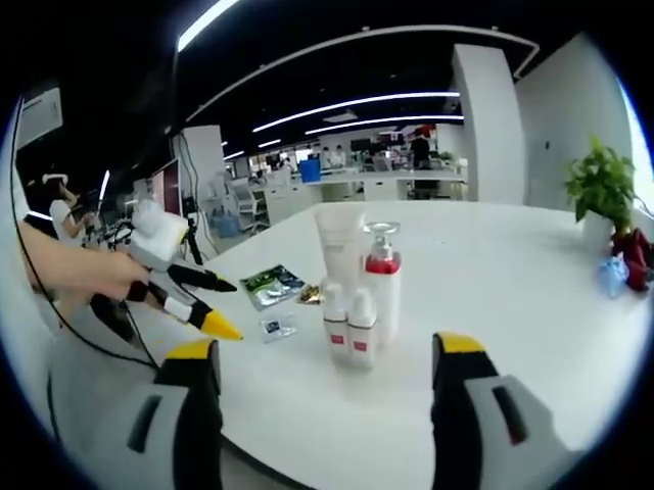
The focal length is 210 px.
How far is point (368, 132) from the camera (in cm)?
471.9
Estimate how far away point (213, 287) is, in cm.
29.3
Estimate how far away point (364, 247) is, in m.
0.241
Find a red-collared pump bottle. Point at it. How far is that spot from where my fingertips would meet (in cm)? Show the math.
Where the fingertips would meet: at (343, 330), depth ≈ 12.8 cm
Red-collared pump bottle: at (382, 278), depth ≈ 22.6 cm
Forward = object depth - fingertip depth = 22.6 - 12.8 = 9.8 cm
Right of the fingertips ≈ 5.1 cm
Down from the fingertips ≈ -1.7 cm
Total distance = √(forward² + right² + down²) = √(9.8² + 5.1² + (-1.7)²) = 11.2 cm
